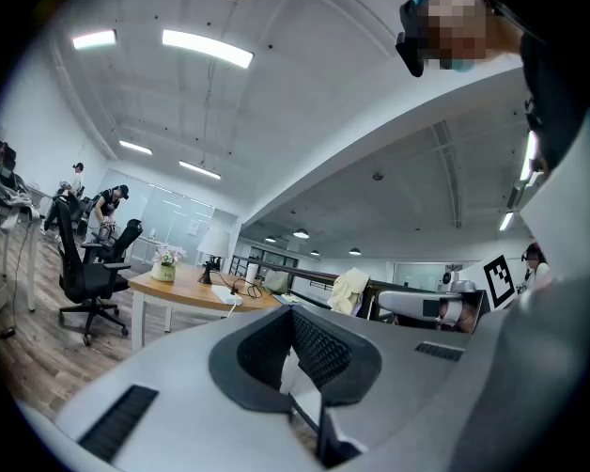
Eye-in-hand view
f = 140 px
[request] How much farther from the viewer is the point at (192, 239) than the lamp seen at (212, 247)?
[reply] The depth of the point at (192, 239) exceeds that of the lamp seen at (212, 247) by 2.99 m.
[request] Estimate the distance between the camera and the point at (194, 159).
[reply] The scene depth at the point at (194, 159) is 3.72 m.
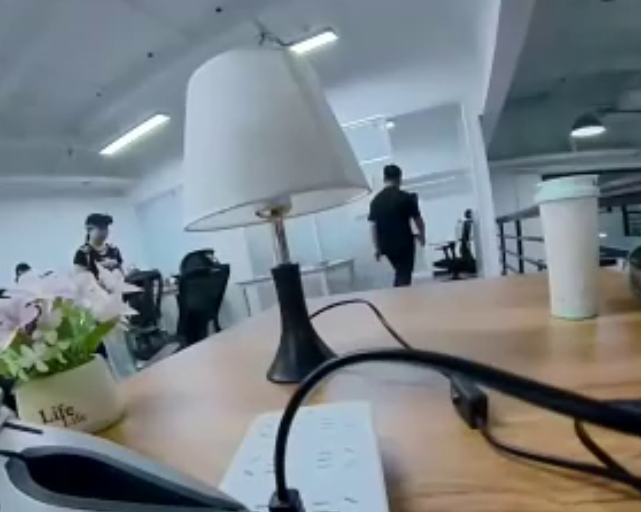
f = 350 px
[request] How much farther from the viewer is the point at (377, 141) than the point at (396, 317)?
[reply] The depth of the point at (377, 141) exceeds that of the point at (396, 317) by 3.65 m.
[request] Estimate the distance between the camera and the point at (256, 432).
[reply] The scene depth at the point at (256, 432) is 0.21 m.
